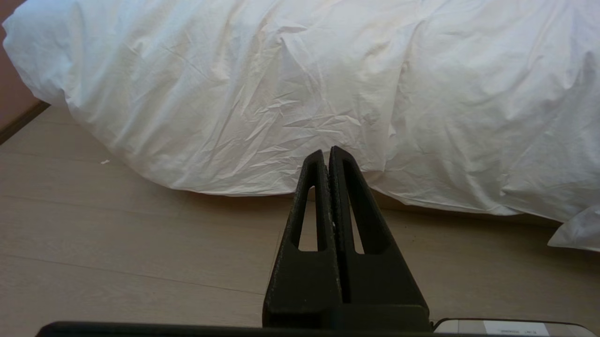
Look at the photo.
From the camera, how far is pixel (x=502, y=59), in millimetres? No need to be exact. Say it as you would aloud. Five hundred thirty-nine millimetres.
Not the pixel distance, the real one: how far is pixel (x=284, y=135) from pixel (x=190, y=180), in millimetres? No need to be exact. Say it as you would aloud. Two hundred fifty-three millimetres.
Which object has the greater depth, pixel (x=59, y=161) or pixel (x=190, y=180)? Pixel (x=59, y=161).
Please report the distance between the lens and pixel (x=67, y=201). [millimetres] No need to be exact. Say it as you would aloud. One thousand fifty-four millimetres.
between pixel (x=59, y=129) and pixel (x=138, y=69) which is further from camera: Pixel (x=59, y=129).
